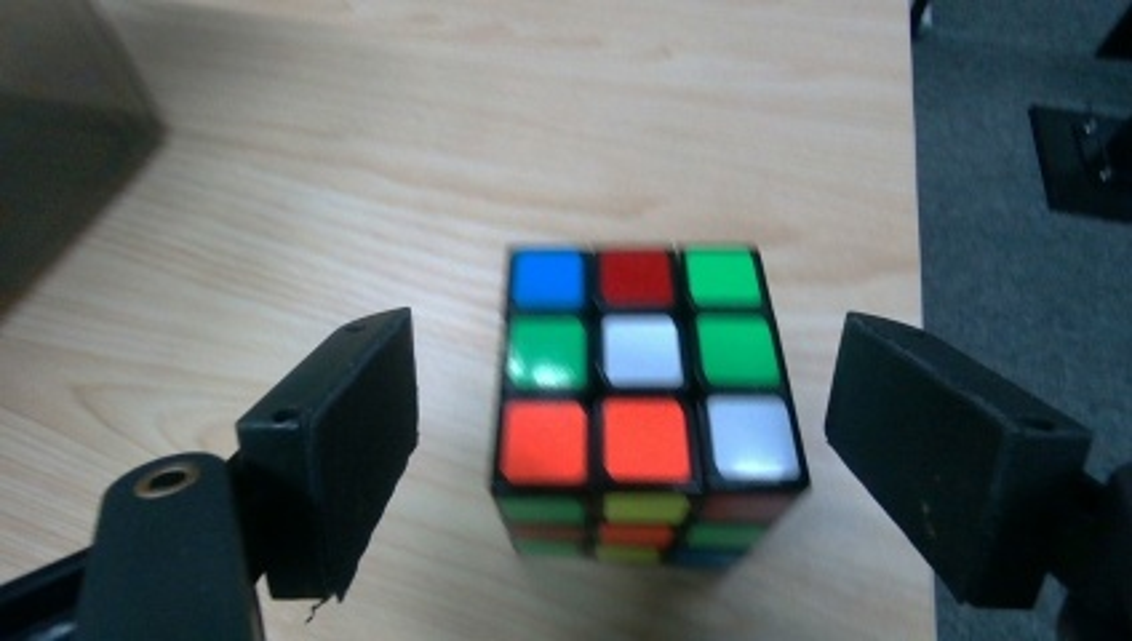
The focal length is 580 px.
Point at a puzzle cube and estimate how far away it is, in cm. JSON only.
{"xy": [642, 401], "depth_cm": 10.7}
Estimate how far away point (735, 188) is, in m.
0.218
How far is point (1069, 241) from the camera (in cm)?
103.9
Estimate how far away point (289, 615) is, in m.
0.141
